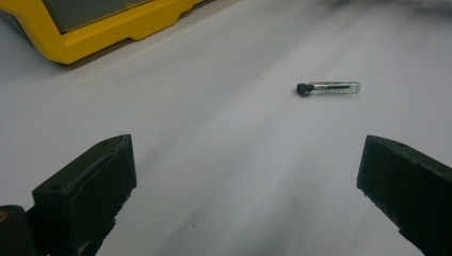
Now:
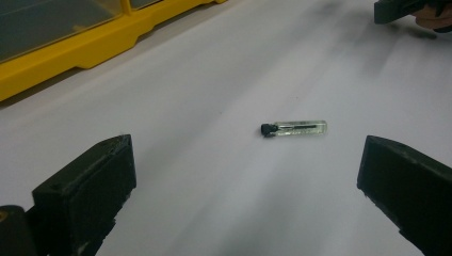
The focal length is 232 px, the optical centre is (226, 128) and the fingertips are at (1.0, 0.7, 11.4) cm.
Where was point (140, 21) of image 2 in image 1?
[181, 0]
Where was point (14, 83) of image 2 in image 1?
[79, 48]
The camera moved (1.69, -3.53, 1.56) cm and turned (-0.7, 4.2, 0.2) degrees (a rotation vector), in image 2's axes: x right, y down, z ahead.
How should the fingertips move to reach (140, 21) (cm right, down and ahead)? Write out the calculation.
Same point in image 1: (181, 0)
Lens distortion: small
With the camera's turn undone = (181, 0) rotated by (0.7, -4.2, -0.2) degrees = (162, -6)
Parallax in y = -6 - 21 = -27 px
Pixels from centre = -6 - 128 = -134 px
Depth = (focal length * move down - pixels from centre * move ahead) / parallax = (232 * (-3.53) - (-134) * 1.56) / (-27) = (-818.96 - (-209.04)) / (-27) = -609.92 / (-27) = 22.6 cm
Right of the camera = (x - centre x) * depth / focal length = (140 - 226) * 22.6 / 232 = -8.4 cm
Down from the camera = (y - centre y) * depth / focal length = (21 - 128) * 22.6 / 232 = -10.4 cm
From the fingertips = (right, down, depth) - fingertips = (-8.4, -10.4, 22.6) - (1.0, 0.7, 11.4) = (-9.4, -11.1, 11.2) cm
If I closed now, would that point be between the fingertips? no
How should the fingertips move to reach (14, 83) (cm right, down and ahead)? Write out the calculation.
Same point in image 1: (79, 48)
Lens distortion: small
With the camera's turn undone = (79, 48) rotated by (0.7, -4.2, -0.2) degrees = (53, 41)
Parallax in y = 41 - 83 = -42 px
Pixels from centre = 41 - 128 = -87 px
Depth = (focal length * move down - pixels from centre * move ahead) / parallax = (232 * (-3.53) - (-87) * 1.56) / (-42) = (-818.96 - (-135.72)) / (-42) = -683.24 / (-42) = 16.3 cm
Right of the camera = (x - centre x) * depth / focal length = (14 - 226) * 16.3 / 232 = -14.9 cm
Down from the camera = (y - centre y) * depth / focal length = (83 - 128) * 16.3 / 232 = -3.2 cm
From the fingertips = (right, down, depth) - fingertips = (-14.9, -3.2, 16.3) - (1.0, 0.7, 11.4) = (-15.9, -3.9, 4.9) cm
If I closed now, would that point be between the fingertips? no
